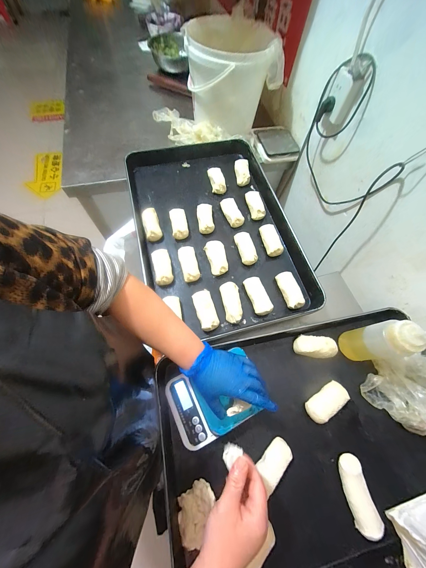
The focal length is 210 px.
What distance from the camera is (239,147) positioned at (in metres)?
0.691

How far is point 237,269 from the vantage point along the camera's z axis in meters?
0.549

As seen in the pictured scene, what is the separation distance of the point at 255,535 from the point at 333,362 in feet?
1.167

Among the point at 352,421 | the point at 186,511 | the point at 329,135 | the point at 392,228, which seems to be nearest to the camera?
the point at 186,511

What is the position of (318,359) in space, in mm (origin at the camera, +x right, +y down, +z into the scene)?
(251, 179, 487)

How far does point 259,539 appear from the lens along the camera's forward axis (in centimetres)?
24.0

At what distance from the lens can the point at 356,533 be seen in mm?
361

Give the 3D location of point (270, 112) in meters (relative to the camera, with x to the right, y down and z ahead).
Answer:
(0.227, -0.675, 0.809)

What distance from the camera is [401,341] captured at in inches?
14.11

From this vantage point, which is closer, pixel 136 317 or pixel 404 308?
pixel 136 317

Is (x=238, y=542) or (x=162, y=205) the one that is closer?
(x=238, y=542)

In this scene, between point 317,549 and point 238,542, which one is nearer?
point 238,542

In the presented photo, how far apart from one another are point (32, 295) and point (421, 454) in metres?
0.683

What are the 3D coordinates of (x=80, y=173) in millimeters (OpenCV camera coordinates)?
(-441, -365, 682)

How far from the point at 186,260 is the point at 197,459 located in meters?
0.420

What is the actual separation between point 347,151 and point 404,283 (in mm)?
381

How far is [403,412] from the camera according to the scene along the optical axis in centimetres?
41.8

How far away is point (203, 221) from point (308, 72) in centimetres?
61.9

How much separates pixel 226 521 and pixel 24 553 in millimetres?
219

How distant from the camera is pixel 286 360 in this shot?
19.13 inches

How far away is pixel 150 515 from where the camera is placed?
0.591 m

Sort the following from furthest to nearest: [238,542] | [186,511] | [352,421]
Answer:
1. [352,421]
2. [186,511]
3. [238,542]

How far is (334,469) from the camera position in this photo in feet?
1.320
